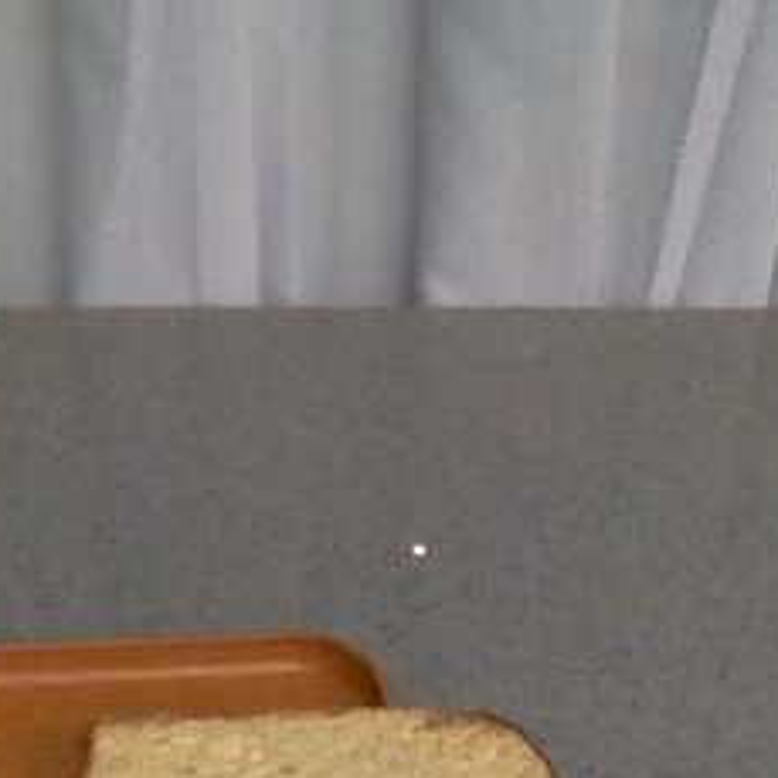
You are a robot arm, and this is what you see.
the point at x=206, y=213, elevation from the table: 5.9 cm.
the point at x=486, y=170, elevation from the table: 8.5 cm.
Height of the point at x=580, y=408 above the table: 0.0 cm.
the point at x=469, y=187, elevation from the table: 7.5 cm.
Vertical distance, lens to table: 31.3 cm.
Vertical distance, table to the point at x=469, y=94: 12.2 cm.
